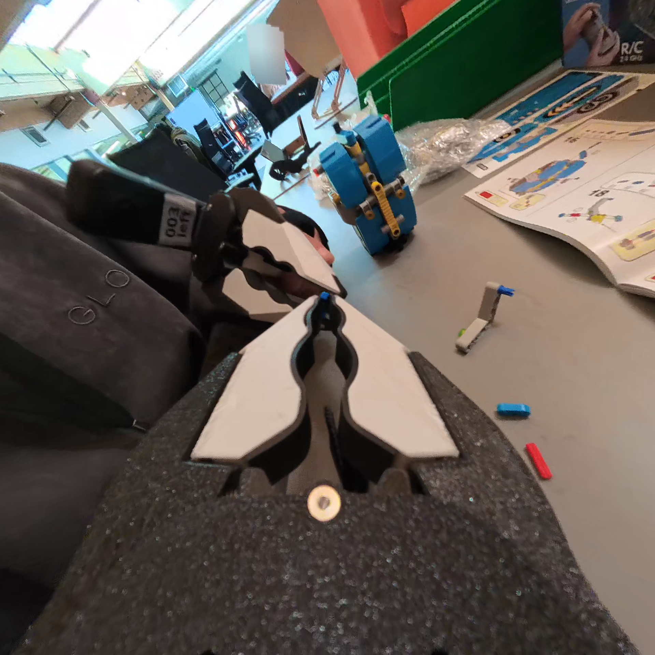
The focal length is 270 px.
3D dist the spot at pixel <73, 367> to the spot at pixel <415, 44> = 27.8 in.
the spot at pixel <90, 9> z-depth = 158.4 in.
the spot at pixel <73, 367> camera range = 9.9 in.
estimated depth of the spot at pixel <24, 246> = 10.4 in.
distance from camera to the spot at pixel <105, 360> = 10.8 in.
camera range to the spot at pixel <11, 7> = 119.7 in.
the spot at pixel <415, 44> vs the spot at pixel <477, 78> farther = The spot at pixel <415, 44>.
